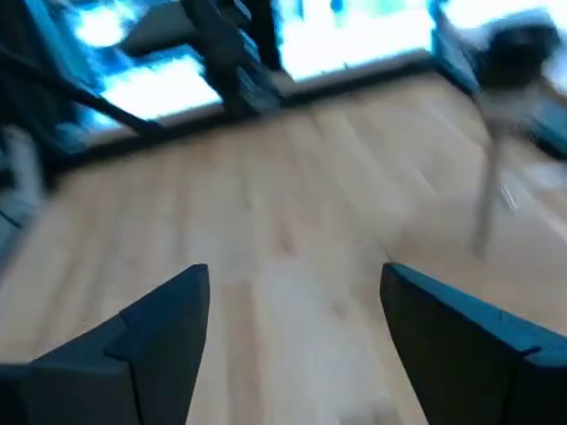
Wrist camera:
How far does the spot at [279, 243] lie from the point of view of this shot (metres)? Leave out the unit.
0.439
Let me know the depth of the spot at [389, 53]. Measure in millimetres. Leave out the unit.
715
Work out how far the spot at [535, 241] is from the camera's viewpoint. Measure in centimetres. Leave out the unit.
37.6
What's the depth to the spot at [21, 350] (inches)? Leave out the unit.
15.4
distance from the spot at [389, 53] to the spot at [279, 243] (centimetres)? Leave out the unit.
47.2
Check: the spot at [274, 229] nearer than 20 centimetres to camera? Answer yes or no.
no
